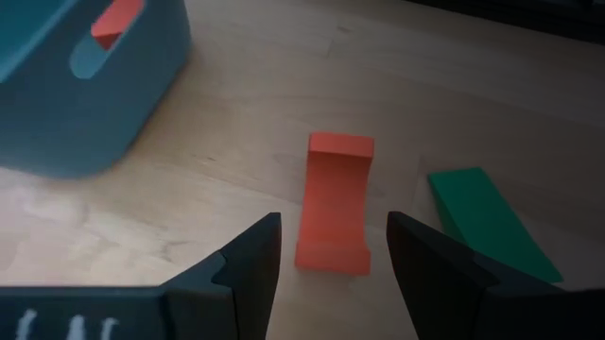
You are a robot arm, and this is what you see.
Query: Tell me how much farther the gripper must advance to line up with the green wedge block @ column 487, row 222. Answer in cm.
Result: 2.5 centimetres.
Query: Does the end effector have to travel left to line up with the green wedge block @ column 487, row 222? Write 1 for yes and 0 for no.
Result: 0
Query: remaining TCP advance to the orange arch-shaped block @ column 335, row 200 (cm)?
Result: 3.4 centimetres.
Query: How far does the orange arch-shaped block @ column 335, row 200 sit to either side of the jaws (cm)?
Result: Right: 0.4 centimetres.
